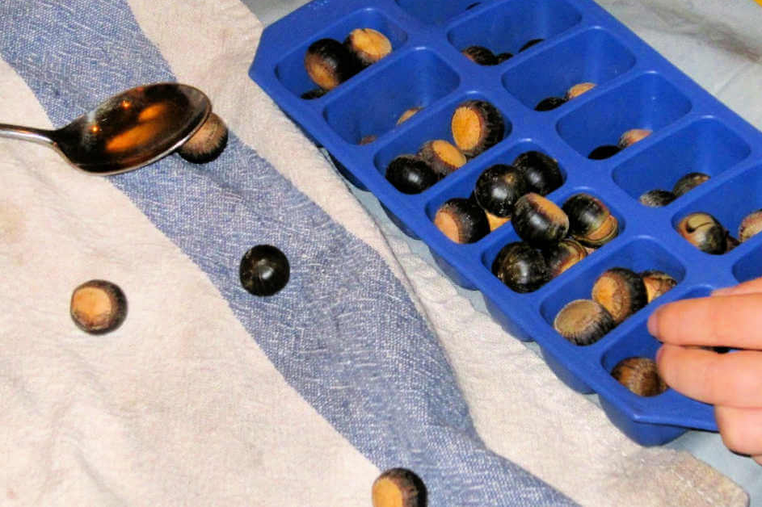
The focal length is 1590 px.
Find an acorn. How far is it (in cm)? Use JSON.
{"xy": [620, 292], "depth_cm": 57.6}
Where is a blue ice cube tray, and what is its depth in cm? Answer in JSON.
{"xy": [569, 138], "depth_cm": 64.5}
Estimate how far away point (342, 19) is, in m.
0.672
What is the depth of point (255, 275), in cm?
59.3
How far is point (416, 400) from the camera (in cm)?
55.6
